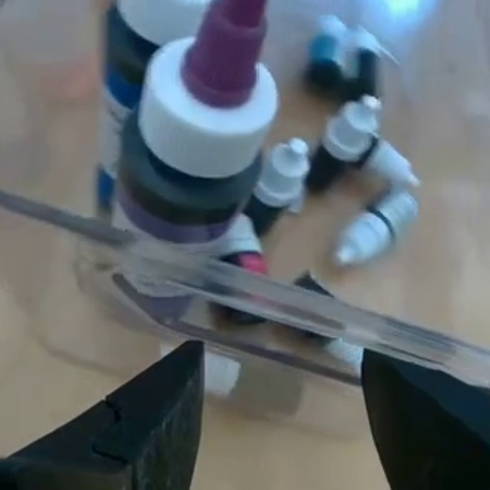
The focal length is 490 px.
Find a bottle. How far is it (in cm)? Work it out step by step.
Pixel: (380, 225)
Edge pixels: (361, 216), (391, 246)
Size in pixels = sqrt((391 - 361)**2 + (246 - 216)**2) = 42 px
True size ~ 2.0 cm
Distance from the camera = focal length * true size / size in pixels = 490 * 2.0 / 42 = 23.3 cm
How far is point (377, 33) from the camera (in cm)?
30.5
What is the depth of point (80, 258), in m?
0.19
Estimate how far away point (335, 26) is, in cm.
27.1
